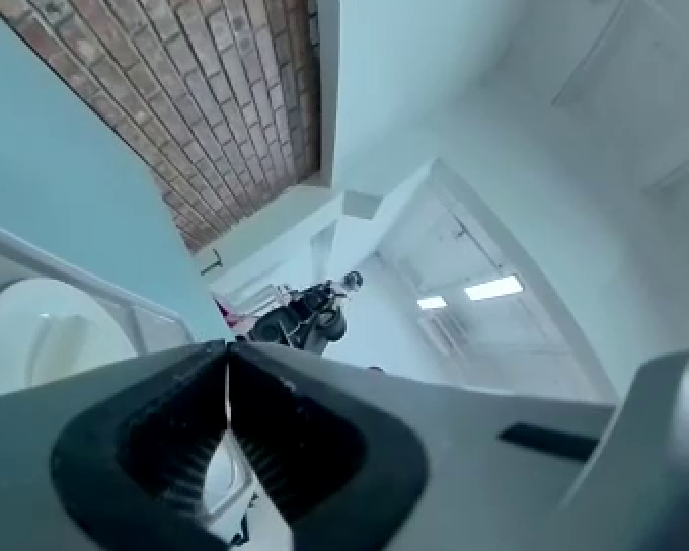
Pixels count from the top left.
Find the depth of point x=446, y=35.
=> Point x=446, y=35 sits about 115.7 centimetres away.
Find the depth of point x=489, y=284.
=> Point x=489, y=284 sits about 404.9 centimetres away.
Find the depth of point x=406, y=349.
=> Point x=406, y=349 sits about 617.8 centimetres away.
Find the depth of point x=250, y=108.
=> Point x=250, y=108 sits about 91.0 centimetres away.
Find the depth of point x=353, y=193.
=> Point x=353, y=193 sits about 180.0 centimetres away.
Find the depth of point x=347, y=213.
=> Point x=347, y=213 sits about 213.0 centimetres away.
